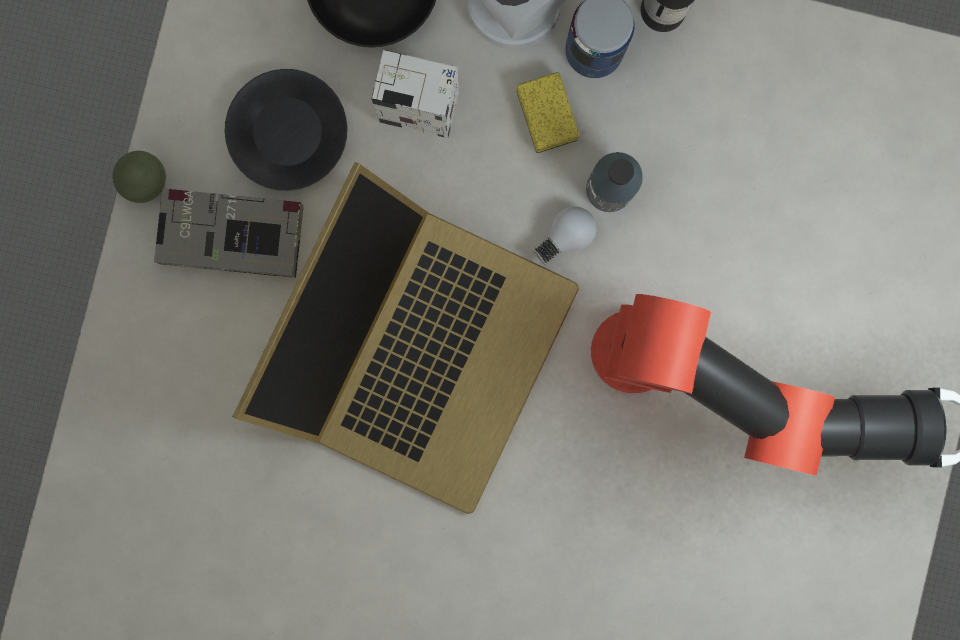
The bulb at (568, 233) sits 1.82 m from the camera.
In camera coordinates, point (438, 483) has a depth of 1.85 m.
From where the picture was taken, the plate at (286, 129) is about 1.88 m away.
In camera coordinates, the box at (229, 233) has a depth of 1.84 m.
